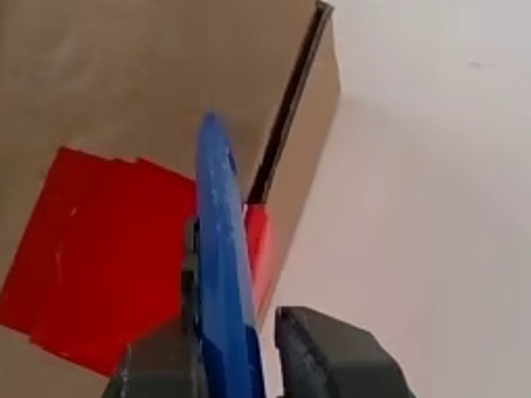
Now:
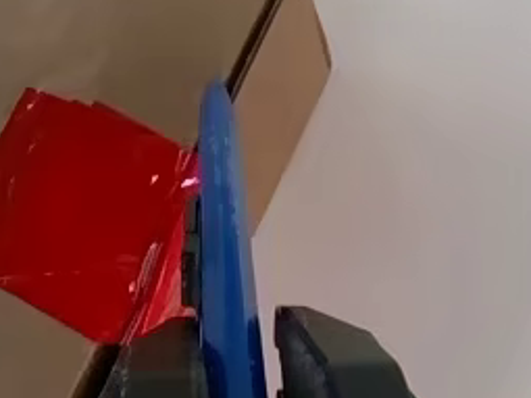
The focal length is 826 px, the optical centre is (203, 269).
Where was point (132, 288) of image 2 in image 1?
hidden
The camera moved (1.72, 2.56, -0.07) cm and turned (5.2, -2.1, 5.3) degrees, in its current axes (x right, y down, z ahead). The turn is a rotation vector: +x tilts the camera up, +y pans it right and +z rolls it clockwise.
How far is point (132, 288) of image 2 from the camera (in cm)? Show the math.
Same point in image 1: hidden, so can't triangulate
Depth ≈ 15.6 cm
